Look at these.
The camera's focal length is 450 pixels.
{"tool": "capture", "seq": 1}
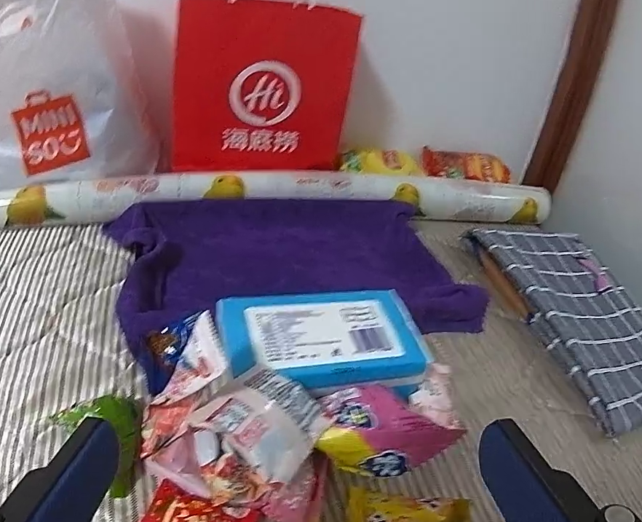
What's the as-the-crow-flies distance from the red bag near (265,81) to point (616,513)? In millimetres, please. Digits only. 541
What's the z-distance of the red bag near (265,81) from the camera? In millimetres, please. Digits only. 515
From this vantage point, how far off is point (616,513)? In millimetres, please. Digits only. 63
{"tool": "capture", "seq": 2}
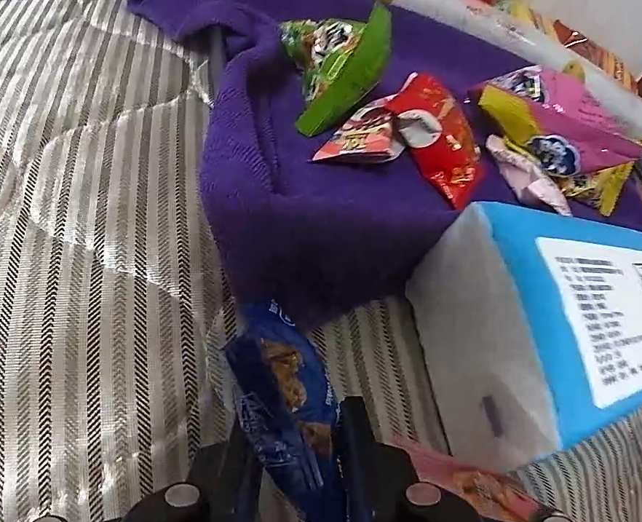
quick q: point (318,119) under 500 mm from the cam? Yep
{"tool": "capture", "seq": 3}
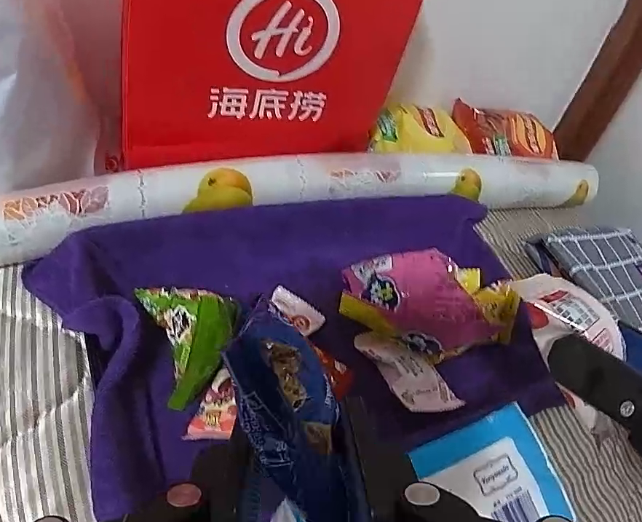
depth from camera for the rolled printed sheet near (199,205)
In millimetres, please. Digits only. 310
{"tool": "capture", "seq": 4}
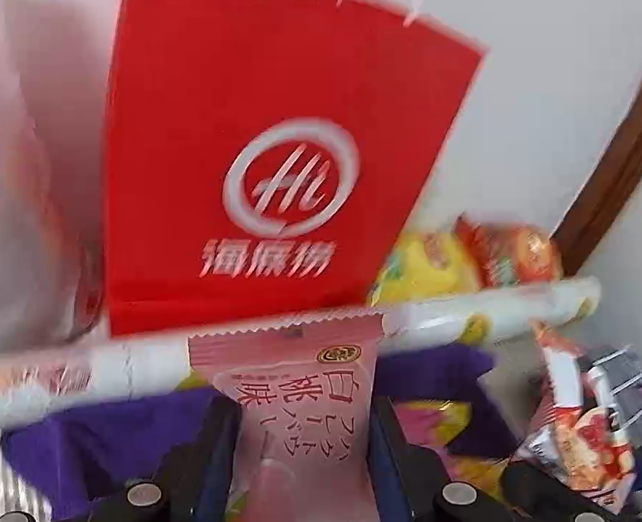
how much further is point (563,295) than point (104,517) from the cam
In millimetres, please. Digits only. 434
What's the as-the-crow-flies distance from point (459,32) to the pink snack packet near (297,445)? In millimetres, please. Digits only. 401
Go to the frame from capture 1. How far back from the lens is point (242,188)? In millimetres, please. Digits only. 534
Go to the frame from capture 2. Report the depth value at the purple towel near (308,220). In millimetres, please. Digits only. 138
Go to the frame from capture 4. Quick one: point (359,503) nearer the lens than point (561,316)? Yep
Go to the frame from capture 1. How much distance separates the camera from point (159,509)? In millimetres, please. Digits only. 239
